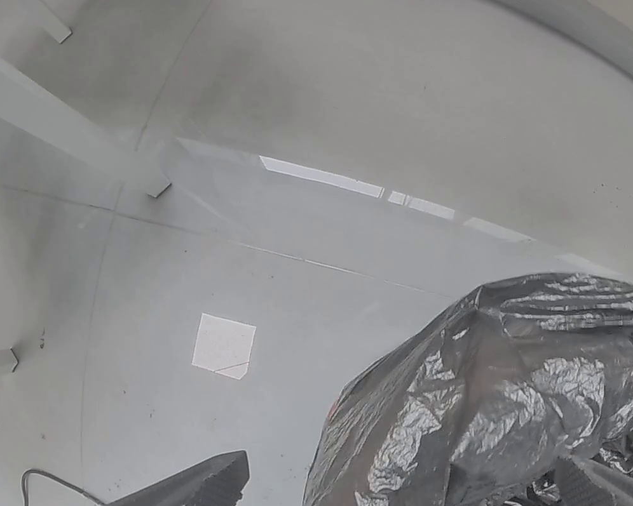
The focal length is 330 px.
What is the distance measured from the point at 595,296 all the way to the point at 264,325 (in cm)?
31.5

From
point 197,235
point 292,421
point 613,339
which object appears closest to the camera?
point 613,339

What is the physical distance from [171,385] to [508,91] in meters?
0.561

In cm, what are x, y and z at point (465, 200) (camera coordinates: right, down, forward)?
(17.3, -6.6, 36.3)

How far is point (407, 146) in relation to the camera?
375 mm

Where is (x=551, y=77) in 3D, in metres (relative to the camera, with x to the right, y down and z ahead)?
(0.322, -0.272, 0.376)

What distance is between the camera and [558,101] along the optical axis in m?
0.370

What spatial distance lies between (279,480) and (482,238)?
1.235 feet

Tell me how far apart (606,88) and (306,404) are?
0.635m

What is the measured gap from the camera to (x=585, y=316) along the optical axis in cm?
9.7

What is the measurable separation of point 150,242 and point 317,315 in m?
0.213

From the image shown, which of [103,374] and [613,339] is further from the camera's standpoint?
[103,374]

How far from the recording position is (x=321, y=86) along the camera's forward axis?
39.3cm

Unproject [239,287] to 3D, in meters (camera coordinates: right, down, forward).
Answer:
(-0.085, 0.036, 0.366)

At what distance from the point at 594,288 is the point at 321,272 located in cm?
27.9

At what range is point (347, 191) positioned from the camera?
0.373 meters

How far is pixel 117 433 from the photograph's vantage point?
35.6 cm

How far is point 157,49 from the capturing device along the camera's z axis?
0.421 m

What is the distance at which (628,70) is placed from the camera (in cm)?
36.2

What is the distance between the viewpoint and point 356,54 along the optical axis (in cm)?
39.6

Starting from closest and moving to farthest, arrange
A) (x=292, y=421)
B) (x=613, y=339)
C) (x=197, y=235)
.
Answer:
(x=613, y=339), (x=292, y=421), (x=197, y=235)

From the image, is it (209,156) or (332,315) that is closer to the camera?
(332,315)
